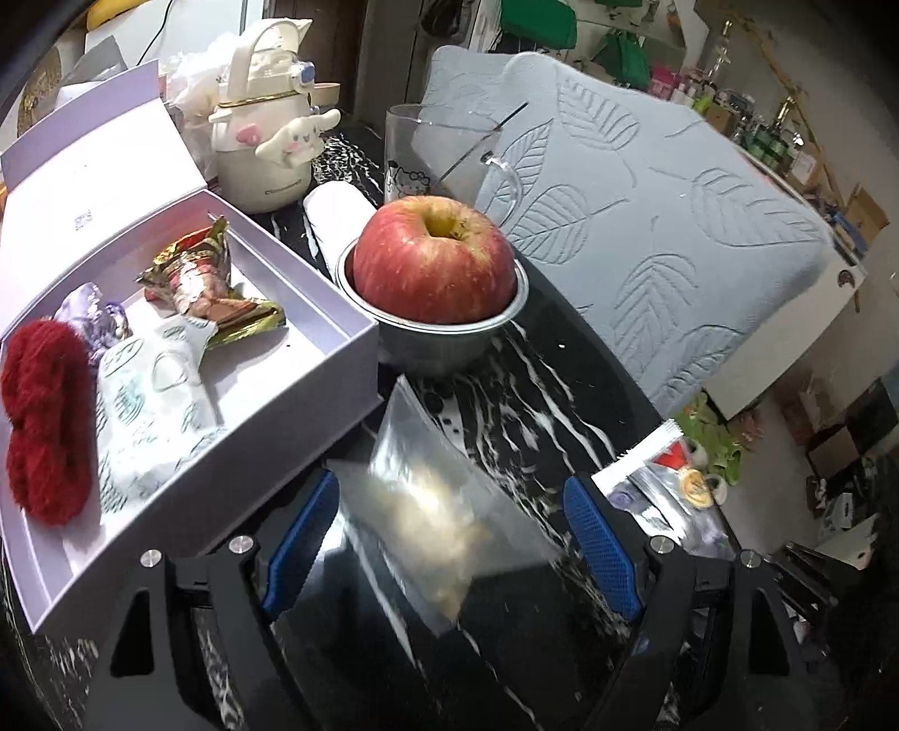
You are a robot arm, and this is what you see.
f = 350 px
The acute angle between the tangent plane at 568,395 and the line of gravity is 90°.
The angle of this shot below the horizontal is 51°.
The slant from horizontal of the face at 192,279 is 16°.
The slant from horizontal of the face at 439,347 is 74°.
